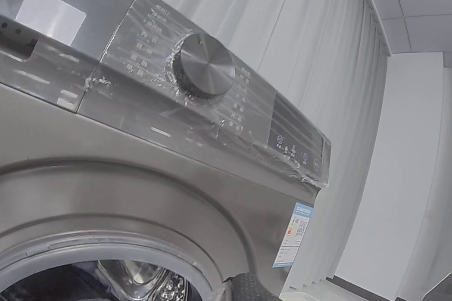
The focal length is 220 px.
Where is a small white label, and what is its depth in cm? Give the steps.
Pixel: (297, 225)
Endpoints: (282, 267), (305, 205)
Size in pixels = √((305 − 282)² + (267 − 205)²) = 66 px
Actual size ≈ 11.2 cm
Depth = focal length × actual size / size in pixels = 220 × 11.2 / 66 = 37.3 cm
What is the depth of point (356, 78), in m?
1.749
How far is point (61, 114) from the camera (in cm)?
13.5
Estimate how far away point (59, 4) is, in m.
0.111
